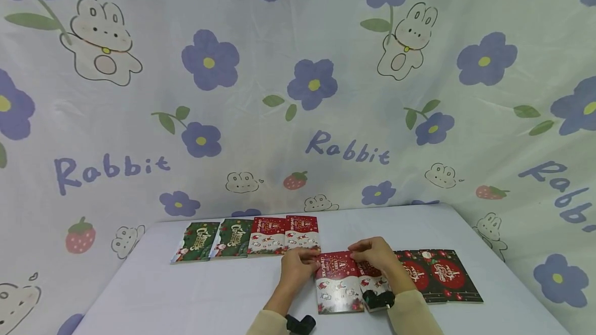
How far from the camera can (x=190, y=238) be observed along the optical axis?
0.708 meters

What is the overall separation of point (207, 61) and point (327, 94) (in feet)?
0.856

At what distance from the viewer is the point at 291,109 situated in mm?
566

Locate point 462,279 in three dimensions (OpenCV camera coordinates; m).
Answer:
(0.398, 0.302, 0.536)

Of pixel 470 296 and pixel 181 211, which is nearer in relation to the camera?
pixel 470 296

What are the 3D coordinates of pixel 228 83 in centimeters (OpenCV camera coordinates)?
(-14.7, -20.0, 52.6)

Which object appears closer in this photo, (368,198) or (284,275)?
(284,275)

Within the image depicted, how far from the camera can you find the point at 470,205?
698 millimetres

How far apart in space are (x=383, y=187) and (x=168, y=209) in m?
0.684

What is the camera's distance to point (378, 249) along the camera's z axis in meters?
0.521

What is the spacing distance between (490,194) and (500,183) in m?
0.051

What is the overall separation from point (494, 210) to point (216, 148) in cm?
80.3

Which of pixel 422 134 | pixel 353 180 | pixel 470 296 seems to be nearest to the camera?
pixel 470 296

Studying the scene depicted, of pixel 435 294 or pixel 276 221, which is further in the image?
pixel 276 221

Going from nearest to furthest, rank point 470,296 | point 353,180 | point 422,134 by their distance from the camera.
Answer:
point 470,296 < point 422,134 < point 353,180

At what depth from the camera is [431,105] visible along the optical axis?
0.594 m

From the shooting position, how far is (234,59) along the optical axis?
1.629 feet

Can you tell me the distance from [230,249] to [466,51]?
805 millimetres

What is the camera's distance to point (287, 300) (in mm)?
467

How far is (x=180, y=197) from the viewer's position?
74.7cm

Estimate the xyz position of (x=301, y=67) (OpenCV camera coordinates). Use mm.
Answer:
(9, -239, 514)

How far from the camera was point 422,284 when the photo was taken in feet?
1.743

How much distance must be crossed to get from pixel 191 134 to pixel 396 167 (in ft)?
1.894
